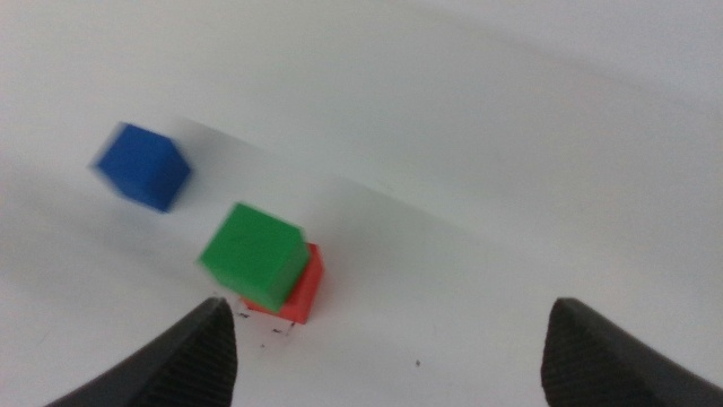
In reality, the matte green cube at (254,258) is 67 mm wide.
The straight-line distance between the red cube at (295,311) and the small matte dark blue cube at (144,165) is 175 mm.
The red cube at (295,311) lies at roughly 389 mm from the camera.
